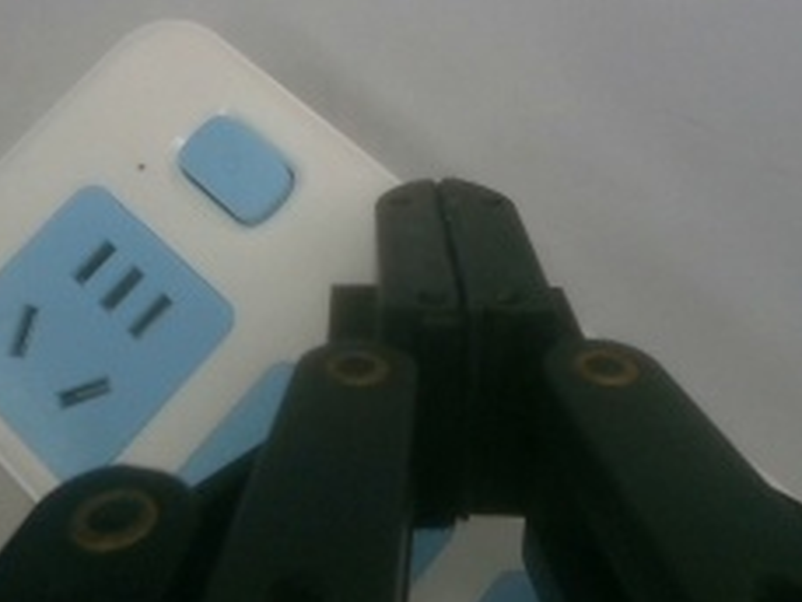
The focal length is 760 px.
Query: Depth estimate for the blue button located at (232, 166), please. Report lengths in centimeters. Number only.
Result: 11.8
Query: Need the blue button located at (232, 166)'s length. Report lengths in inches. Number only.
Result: 0.7
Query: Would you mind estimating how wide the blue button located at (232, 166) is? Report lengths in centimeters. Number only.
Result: 1.3
